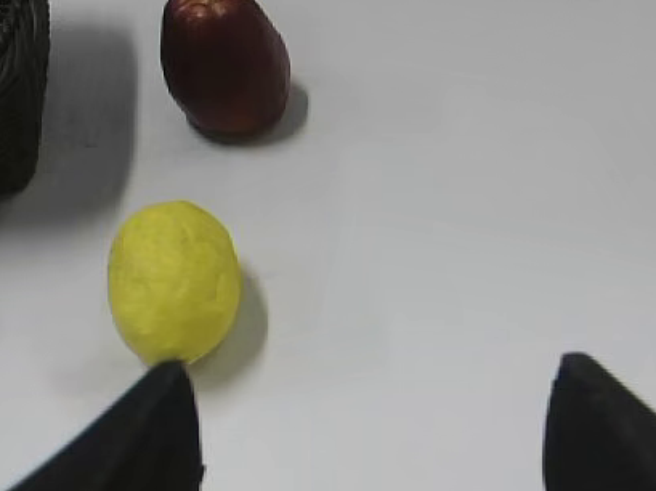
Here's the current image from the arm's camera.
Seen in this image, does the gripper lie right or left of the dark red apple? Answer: Right.
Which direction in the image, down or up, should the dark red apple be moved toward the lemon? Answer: Down.
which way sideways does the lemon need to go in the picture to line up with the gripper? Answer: Right.
